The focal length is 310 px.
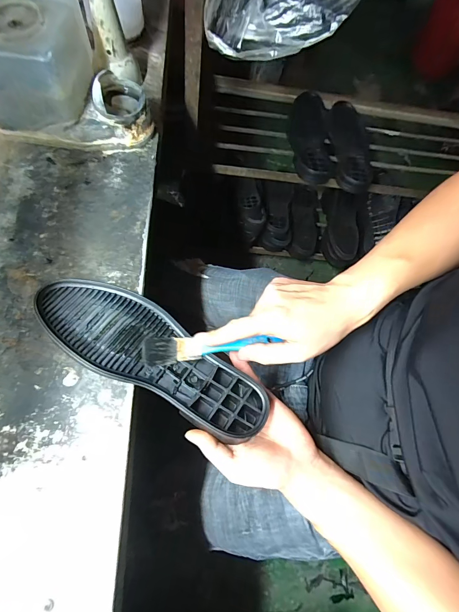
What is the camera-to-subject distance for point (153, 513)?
1.702 feet

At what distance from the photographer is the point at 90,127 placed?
0.40 metres

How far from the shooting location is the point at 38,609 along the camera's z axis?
0.27 m

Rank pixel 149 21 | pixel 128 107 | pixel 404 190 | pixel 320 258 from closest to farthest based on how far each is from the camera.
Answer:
pixel 128 107
pixel 149 21
pixel 404 190
pixel 320 258

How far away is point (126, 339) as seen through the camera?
1.138ft

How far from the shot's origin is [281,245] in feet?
3.40

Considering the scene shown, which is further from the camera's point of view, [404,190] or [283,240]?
[283,240]

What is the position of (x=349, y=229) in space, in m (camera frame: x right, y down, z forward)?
(0.417, -0.267, 1.107)

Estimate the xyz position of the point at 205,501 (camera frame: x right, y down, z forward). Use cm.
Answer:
(-3.9, 31.3, 48.5)

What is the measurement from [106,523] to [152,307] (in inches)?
8.86

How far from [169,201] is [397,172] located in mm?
841

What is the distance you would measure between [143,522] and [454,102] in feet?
6.27

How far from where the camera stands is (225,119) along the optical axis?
81.9 cm

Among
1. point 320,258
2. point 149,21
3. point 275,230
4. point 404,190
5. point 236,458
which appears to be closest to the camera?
point 236,458

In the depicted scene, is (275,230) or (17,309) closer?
(17,309)

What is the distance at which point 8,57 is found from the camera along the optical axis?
0.33 meters

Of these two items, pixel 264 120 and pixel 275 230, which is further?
pixel 275 230

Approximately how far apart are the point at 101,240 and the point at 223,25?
0.32 meters

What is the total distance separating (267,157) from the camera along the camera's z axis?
2.596ft

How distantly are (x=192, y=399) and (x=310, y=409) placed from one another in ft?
0.60

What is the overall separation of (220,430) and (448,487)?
0.21 meters

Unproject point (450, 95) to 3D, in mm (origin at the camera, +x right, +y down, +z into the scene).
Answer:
(975, -931, 1432)

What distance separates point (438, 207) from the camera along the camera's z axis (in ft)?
1.20
